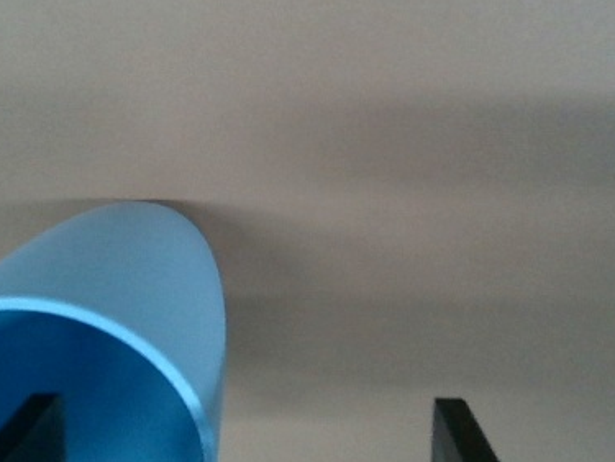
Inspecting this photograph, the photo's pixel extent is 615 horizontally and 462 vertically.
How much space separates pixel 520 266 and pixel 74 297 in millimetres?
166

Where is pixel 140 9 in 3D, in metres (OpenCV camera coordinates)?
(-0.055, -0.074, 0.204)

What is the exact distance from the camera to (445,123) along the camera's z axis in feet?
0.719

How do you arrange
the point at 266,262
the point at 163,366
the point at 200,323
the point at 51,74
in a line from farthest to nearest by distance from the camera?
1. the point at 266,262
2. the point at 51,74
3. the point at 200,323
4. the point at 163,366

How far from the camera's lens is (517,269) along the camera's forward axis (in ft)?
0.786

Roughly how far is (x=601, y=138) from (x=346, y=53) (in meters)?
0.095

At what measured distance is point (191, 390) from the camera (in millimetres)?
135

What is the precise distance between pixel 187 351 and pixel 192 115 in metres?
0.099

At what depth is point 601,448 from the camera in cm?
26.9

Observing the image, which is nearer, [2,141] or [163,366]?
[163,366]

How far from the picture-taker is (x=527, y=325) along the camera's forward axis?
0.814 ft

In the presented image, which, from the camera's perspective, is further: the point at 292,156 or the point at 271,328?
the point at 271,328

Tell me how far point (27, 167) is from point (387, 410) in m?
0.167

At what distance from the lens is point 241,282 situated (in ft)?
0.787

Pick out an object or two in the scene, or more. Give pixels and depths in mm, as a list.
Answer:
- cup (122, 294): 144 mm

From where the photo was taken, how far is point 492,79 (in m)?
0.214

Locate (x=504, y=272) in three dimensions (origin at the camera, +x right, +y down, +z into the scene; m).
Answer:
(0.073, 0.015, 0.240)

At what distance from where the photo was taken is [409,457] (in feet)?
0.885
